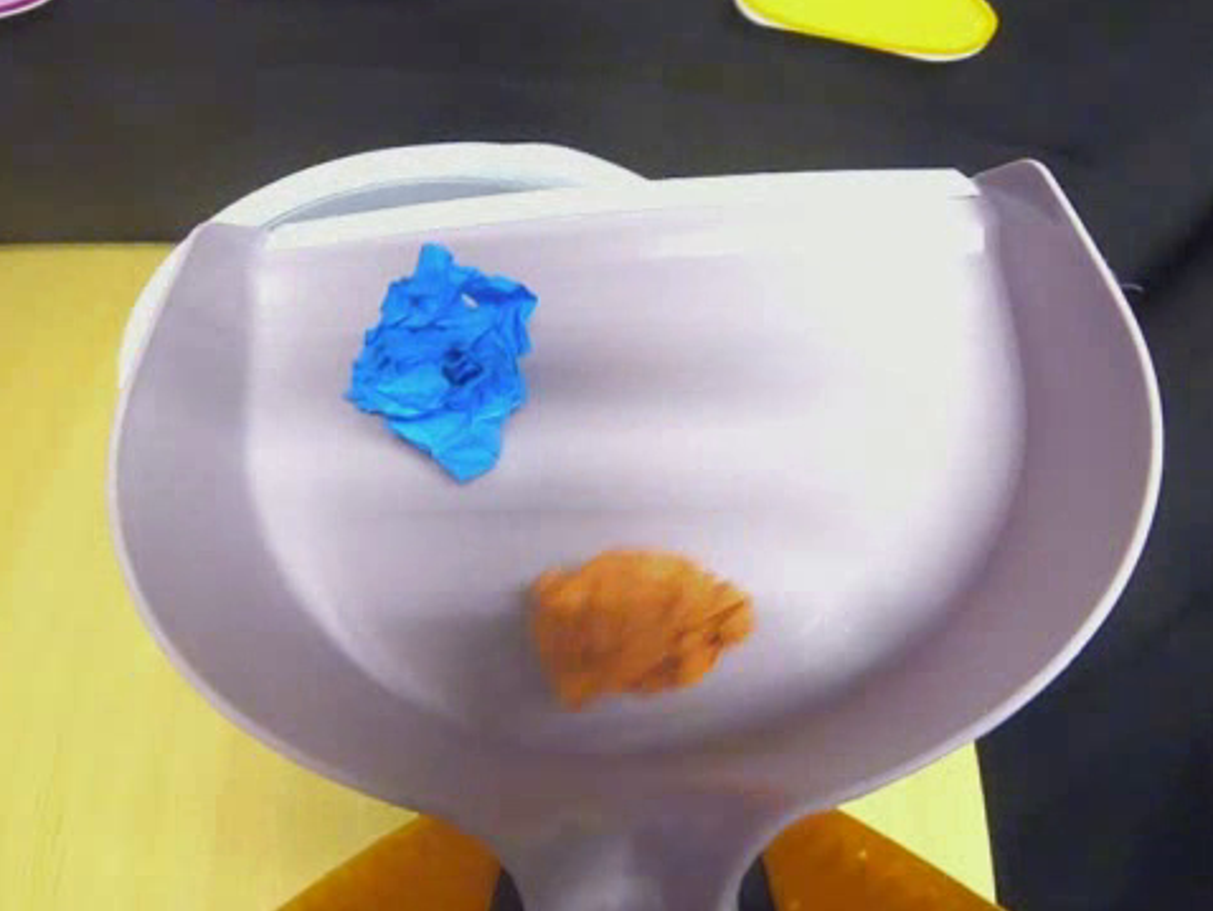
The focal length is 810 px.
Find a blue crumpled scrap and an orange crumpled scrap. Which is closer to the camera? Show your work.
Blue crumpled scrap: at (445, 359), depth ≈ 17.4 cm
Orange crumpled scrap: at (640, 625), depth ≈ 15.4 cm
Comparison: 15.4 < 17.4
Closer: orange crumpled scrap
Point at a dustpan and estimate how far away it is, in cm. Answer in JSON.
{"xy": [924, 513], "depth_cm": 15.9}
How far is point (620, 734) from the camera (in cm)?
14.6
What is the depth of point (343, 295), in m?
0.18
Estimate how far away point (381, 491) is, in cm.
17.2
